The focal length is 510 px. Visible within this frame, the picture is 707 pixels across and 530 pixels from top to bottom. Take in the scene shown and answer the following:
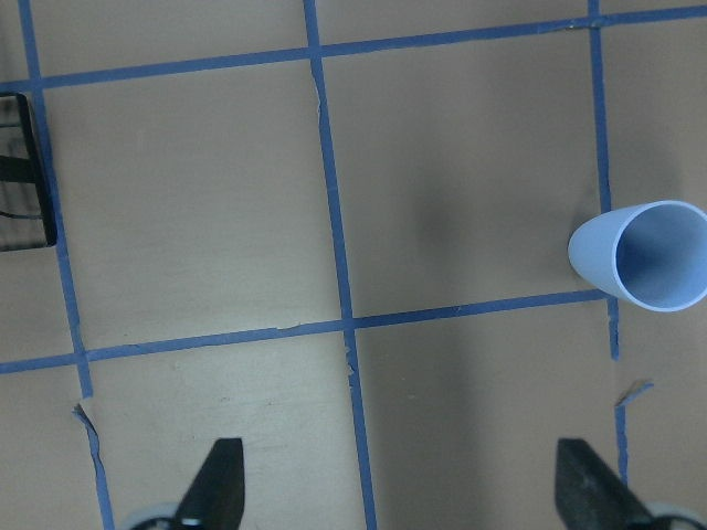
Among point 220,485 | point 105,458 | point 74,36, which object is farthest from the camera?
point 105,458

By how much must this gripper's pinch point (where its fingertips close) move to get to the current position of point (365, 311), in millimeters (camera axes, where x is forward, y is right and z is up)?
(304, -5, 17)

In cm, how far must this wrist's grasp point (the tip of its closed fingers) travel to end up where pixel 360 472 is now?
34.4

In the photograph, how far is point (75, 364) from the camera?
0.46 m

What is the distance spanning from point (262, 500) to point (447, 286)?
264 millimetres

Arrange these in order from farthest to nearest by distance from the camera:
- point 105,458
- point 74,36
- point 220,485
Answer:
point 105,458
point 74,36
point 220,485

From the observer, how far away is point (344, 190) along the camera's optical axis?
0.45 metres

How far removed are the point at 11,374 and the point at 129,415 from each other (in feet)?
0.37

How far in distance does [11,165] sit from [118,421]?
23.8 centimetres

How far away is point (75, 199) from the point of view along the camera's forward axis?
0.45 m

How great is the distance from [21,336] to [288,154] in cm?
29.1

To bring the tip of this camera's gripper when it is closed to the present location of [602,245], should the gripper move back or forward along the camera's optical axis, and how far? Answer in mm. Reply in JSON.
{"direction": "forward", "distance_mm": 222}

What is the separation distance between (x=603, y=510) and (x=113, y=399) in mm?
451

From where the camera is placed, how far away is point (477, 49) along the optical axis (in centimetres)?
44.5

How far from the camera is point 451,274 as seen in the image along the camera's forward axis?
0.46 metres

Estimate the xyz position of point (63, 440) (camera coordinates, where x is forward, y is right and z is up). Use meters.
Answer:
(0.468, -0.268, -0.159)

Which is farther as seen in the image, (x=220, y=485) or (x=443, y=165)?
(x=443, y=165)

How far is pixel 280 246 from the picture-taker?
457 mm

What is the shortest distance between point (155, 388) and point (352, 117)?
30.1 centimetres

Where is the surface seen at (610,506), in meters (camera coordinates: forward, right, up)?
(0.113, 0.056, -0.053)

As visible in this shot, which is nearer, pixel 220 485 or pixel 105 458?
pixel 220 485

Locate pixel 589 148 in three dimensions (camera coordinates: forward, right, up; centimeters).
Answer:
(45.5, 20.7, 10.5)

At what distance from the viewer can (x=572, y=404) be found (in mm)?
476

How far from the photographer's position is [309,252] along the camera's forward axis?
1.503ft

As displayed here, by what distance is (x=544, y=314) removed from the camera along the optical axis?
0.47 meters

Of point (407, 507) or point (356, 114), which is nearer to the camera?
point (356, 114)

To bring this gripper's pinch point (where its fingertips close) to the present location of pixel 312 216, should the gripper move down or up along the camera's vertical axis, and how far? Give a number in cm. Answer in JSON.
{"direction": "up", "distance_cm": 10.2}
